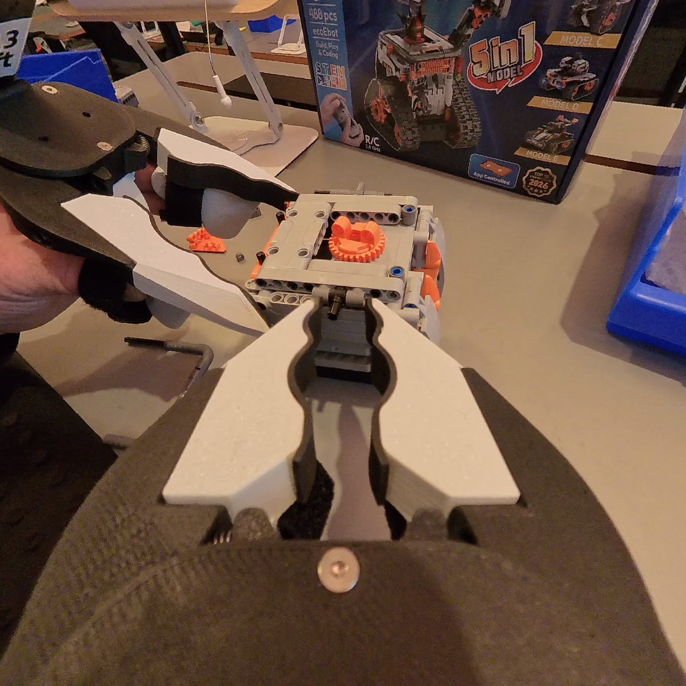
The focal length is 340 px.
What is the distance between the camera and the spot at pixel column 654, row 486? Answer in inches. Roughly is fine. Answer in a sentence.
The z-distance from the camera to the spot at pixel column 654, row 486 is 7 inches.

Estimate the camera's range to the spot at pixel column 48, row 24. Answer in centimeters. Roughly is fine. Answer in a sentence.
From the lens, the spot at pixel column 48, row 24 is about 330 centimeters away.

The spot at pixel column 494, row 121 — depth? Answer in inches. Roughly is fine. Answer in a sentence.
The depth of the spot at pixel column 494, row 121 is 12 inches.

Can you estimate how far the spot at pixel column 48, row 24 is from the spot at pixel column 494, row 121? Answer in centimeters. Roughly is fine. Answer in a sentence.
A string stretched from the spot at pixel column 494, row 121 to the spot at pixel column 48, row 24 would measure 519 centimeters.

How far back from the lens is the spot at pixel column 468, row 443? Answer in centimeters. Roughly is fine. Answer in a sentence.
Measured from the camera, the spot at pixel column 468, row 443 is 7 centimeters away.

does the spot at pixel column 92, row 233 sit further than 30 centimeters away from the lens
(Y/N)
N

